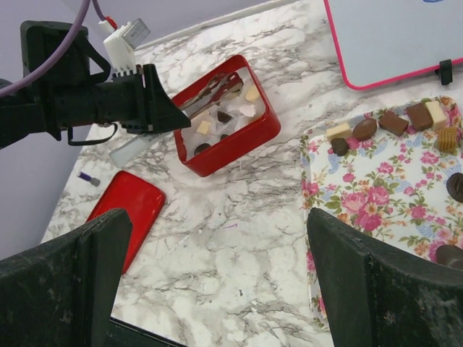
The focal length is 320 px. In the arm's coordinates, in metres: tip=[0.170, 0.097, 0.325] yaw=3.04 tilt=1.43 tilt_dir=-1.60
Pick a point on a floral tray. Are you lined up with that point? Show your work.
Floral tray: at (378, 187)
Going straight down, the gripper lands at: (351, 302)
Gap right in the image ≈ 0.065 m
Gap up in the image ≈ 0.139 m
Image right, in the arm's axes = (cos(yaw), sin(yaw)) = (cos(3.04), sin(3.04)) = (-0.995, 0.101)
Image up, in the arm's axes = (-sin(yaw), cos(yaw)) = (-0.101, -0.995)
Move = gap right × image right + gap up × image up = 0.065 × (-0.995, 0.101) + 0.139 × (-0.101, -0.995) = (-0.079, -0.132) m
Target = tip + move = (0.170, 0.097) + (-0.079, -0.132) = (0.091, -0.035) m
Distance to move = √((-0.079)² + (-0.132)²) = 0.154 m
Lined up (within 0.02 m)? 0.154 ≥ 0.02, so no
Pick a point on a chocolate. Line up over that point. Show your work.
Chocolate: at (459, 184)
Going straight down, the gripper lands at: (351, 302)
Gap right in the image ≈ 0.150 m
Gap up in the image ≈ 0.115 m
Image right, in the arm's axes = (cos(yaw), sin(yaw)) = (cos(3.04), sin(3.04)) = (-0.995, 0.101)
Image up, in the arm's axes = (-sin(yaw), cos(yaw)) = (-0.101, -0.995)
Move = gap right × image right + gap up × image up = 0.150 × (-0.995, 0.101) + 0.115 × (-0.101, -0.995) = (-0.161, -0.099) m
Target = tip + move = (0.170, 0.097) + (-0.161, -0.099) = (0.009, -0.002) m
Distance to move = √((-0.161)² + (-0.099)²) = 0.189 m
Lined up to begin with (within 0.02 m)? 0.189 ≥ 0.02, so no
